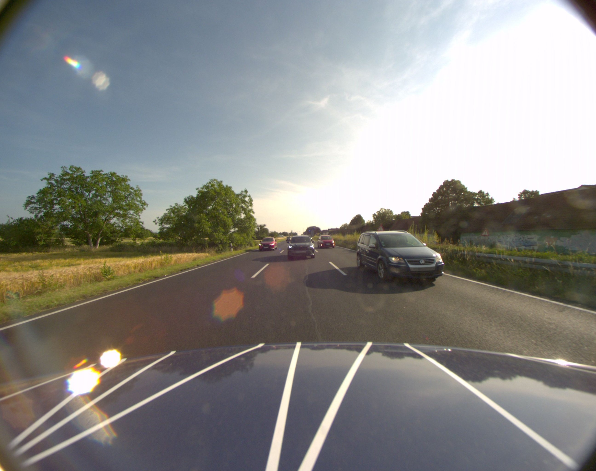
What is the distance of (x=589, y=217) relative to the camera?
63.0 ft

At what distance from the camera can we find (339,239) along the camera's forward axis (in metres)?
35.6

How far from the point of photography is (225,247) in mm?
28445

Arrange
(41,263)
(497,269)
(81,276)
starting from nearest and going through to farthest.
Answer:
(497,269), (81,276), (41,263)

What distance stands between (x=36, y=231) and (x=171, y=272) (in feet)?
96.7

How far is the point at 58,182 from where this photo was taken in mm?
23656

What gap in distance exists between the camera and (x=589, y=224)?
18.8 meters

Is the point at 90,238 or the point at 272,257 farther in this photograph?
the point at 90,238

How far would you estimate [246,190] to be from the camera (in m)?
29.7

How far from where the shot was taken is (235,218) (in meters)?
27.5

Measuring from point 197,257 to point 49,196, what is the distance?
18.7m

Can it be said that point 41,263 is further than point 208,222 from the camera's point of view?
No

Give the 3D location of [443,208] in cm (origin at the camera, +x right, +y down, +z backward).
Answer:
(2422, -497, -3519)

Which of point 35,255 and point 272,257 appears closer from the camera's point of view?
point 272,257

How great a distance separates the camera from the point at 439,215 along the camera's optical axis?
3647 cm

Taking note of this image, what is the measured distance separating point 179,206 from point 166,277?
99.7ft

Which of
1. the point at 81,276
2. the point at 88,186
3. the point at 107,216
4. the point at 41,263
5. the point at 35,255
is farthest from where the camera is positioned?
the point at 107,216

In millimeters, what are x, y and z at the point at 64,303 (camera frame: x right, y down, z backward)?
(-6315, 1755, -5635)

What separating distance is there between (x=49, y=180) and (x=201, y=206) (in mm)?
17238

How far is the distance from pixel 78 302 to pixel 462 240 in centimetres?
4271

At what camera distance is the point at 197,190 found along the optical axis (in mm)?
27968

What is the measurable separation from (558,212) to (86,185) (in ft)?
173

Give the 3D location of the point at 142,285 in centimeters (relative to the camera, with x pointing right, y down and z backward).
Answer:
(-598, 183, -798)
